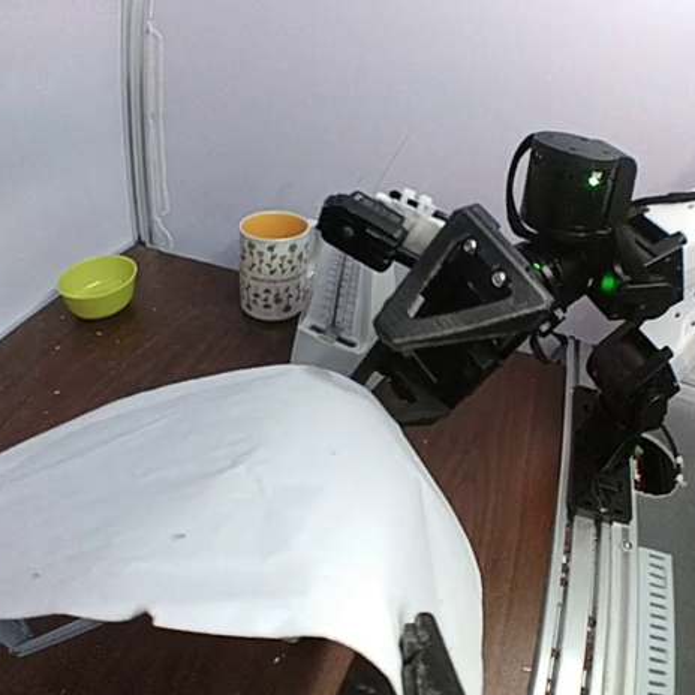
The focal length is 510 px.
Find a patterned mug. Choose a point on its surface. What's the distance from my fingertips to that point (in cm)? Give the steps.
Where the fingertips would meet: at (402, 635), depth ~ 9.3 cm
Patterned mug: at (285, 283), depth ~ 59.6 cm
Forward = object depth - fingertip depth = 59.6 - 9.3 = 50.3 cm
Right of the fingertips ~ -13.6 cm
Down from the fingertips ~ -16.3 cm
Total distance = sqrt(forward**2 + right**2 + down**2) = sqrt(50.3**2 + (-13.6)**2 + (-16.3)**2) = 54.6 cm
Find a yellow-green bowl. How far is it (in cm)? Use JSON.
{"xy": [81, 291], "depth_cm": 59.3}
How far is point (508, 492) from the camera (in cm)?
47.6
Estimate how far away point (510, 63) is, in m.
0.514
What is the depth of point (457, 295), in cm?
25.3
